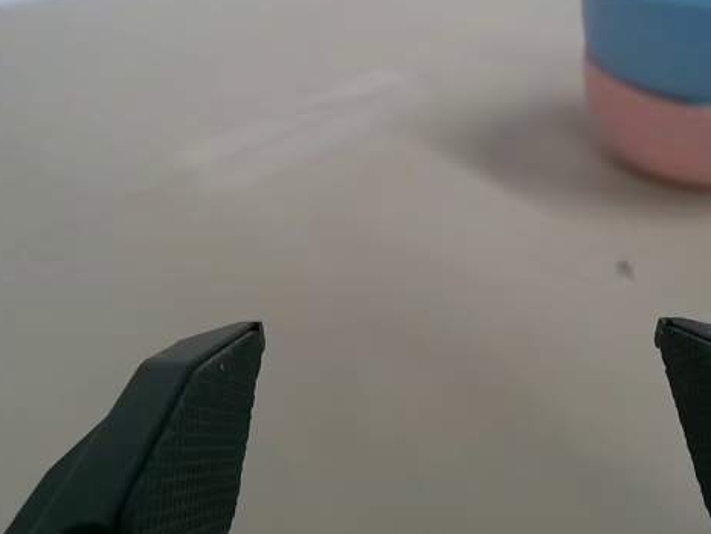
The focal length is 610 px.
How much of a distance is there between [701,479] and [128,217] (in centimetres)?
28.0

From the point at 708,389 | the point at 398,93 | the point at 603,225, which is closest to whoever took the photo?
the point at 708,389

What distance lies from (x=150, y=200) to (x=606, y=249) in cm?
22.4

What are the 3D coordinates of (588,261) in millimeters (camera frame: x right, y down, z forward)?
(99, -2, 250)

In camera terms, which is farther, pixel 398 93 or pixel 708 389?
pixel 398 93

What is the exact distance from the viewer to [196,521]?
72 millimetres

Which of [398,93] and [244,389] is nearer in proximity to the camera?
[244,389]

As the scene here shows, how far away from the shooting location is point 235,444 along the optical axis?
8.8 cm

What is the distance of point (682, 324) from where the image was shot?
0.298 feet

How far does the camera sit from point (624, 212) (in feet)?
0.902

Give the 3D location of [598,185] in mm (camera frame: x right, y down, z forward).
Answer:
(123, -41, 296)

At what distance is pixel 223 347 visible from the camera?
90mm

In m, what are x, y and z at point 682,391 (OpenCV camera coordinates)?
(0.052, 0.020, 0.090)

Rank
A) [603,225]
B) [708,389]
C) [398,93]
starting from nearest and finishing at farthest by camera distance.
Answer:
1. [708,389]
2. [603,225]
3. [398,93]

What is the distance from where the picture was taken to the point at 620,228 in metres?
0.266

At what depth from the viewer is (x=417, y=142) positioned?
346 mm

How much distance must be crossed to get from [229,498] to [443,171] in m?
0.256

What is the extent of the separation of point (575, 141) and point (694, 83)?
8.8cm

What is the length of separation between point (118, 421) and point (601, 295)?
20.6 centimetres

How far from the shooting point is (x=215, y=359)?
0.273ft

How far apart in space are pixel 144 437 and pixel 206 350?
0.020 meters

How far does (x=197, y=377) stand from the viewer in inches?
3.01
